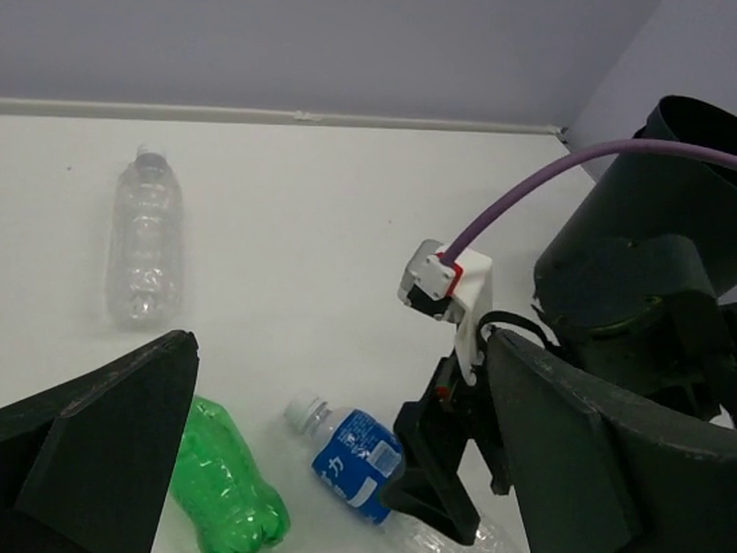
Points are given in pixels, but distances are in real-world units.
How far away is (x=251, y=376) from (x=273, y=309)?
79 mm

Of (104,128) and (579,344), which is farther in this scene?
(104,128)

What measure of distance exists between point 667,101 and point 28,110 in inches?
28.06

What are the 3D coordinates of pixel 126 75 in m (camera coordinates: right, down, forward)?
(-0.295, -0.245, 0.633)

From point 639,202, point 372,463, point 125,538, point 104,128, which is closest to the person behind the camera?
point 125,538

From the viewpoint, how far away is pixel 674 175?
492mm

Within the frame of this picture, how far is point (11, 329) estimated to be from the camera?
1.383 feet

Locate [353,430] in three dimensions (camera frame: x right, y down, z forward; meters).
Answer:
(-0.011, 0.118, 0.402)

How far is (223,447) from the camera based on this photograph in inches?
14.64

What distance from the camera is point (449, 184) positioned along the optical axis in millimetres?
760

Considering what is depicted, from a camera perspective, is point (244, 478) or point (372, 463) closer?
point (244, 478)

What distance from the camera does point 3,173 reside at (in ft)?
1.697

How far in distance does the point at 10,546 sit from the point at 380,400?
43.1 cm

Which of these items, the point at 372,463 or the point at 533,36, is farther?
the point at 533,36

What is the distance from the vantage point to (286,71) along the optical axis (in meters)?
0.709

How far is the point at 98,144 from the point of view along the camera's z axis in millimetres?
587

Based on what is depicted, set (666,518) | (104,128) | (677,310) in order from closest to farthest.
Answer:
1. (666,518)
2. (677,310)
3. (104,128)

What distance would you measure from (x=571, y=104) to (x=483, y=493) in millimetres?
768

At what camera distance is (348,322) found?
1.764 feet

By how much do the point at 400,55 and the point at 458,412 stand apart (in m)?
0.604

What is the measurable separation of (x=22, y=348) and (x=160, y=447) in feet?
1.218

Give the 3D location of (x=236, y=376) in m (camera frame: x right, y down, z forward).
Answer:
(-0.116, 0.088, 0.460)

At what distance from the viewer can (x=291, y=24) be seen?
659 millimetres
